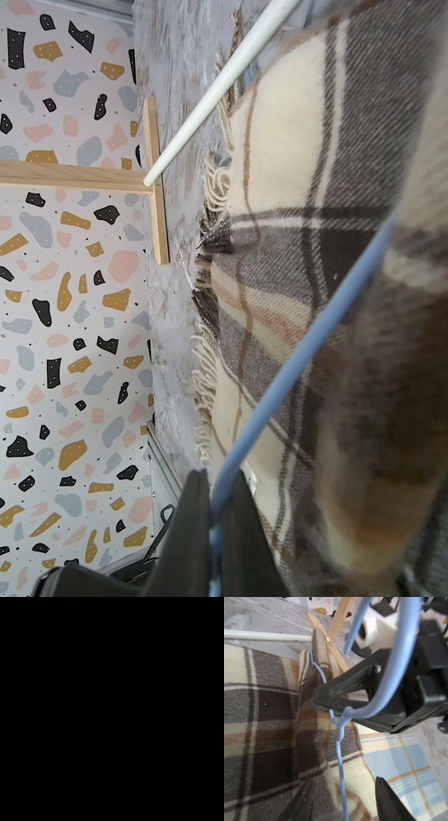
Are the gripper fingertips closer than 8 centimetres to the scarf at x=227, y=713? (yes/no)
No
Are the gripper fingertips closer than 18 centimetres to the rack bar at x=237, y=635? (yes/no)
No
